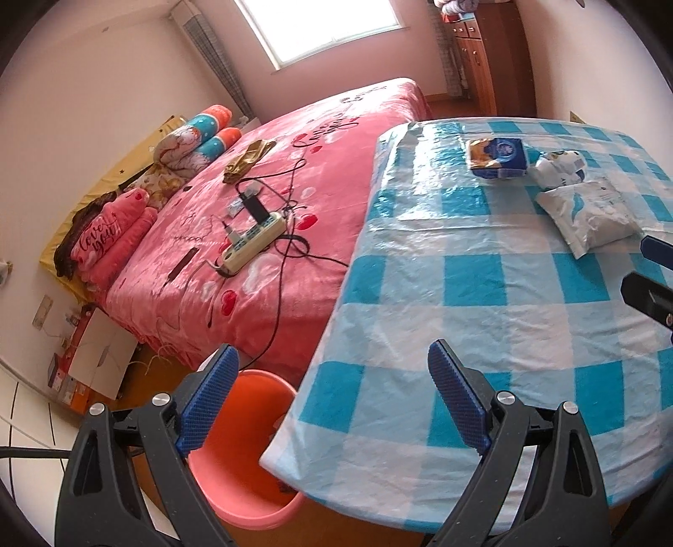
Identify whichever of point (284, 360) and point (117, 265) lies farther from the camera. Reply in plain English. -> From the camera's viewpoint, the farther of point (284, 360) and point (117, 265) is point (117, 265).
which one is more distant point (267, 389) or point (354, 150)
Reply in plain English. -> Between point (267, 389) and point (354, 150), the greater distance from the camera belongs to point (354, 150).
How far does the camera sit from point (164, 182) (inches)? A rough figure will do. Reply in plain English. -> The distance from the camera to point (164, 182) is 59 in.
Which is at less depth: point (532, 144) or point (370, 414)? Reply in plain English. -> Of point (532, 144) and point (370, 414), the camera is closer to point (370, 414).
